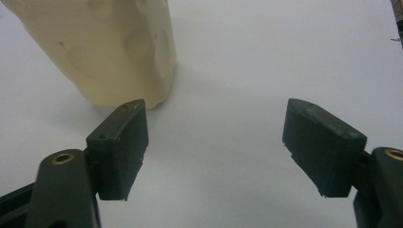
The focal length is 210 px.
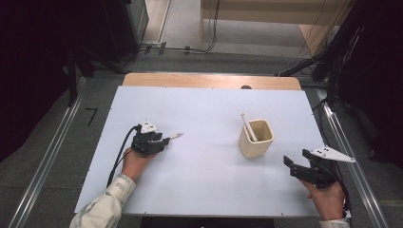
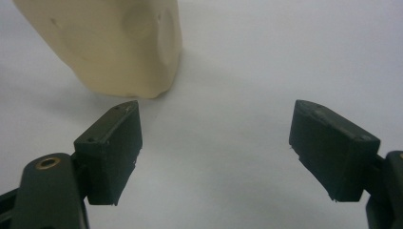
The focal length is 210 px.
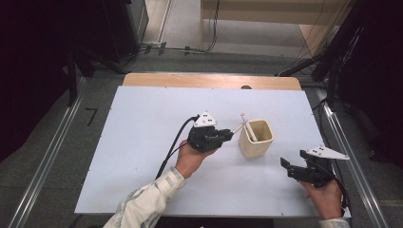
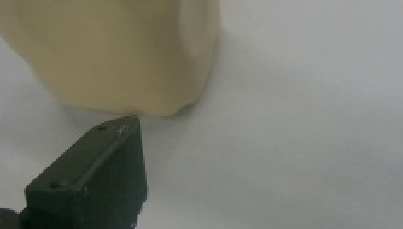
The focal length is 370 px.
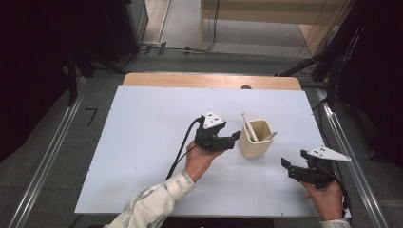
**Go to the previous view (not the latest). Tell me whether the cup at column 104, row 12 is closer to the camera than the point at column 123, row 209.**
no

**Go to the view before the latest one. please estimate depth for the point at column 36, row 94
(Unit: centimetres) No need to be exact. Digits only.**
21

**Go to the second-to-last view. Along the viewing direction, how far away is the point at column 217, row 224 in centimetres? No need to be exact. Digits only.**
16

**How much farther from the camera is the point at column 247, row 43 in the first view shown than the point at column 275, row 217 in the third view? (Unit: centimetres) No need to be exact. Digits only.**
11

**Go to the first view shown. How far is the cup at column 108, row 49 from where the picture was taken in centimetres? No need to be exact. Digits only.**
13

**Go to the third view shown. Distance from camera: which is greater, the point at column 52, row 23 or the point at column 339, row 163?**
point at column 52, row 23

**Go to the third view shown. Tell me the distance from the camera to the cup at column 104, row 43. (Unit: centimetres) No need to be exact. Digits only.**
12

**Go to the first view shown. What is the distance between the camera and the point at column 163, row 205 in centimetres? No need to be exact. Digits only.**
15

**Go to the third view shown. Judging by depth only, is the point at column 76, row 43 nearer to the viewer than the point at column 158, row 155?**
yes

